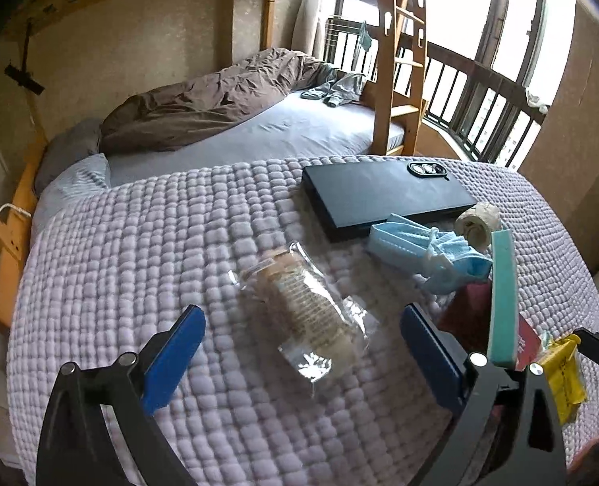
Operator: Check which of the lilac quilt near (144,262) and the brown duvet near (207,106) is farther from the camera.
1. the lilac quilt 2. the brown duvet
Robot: 2
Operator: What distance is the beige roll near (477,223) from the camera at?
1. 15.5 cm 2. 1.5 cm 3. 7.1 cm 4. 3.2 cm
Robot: 1
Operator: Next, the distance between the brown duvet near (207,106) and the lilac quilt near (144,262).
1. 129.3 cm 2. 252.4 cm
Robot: 1
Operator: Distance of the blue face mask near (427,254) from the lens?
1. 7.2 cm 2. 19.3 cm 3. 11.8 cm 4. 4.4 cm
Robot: 3
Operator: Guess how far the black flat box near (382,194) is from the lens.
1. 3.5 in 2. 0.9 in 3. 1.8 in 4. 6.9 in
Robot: 4
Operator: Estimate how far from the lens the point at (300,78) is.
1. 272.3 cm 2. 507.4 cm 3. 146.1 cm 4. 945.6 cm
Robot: 3
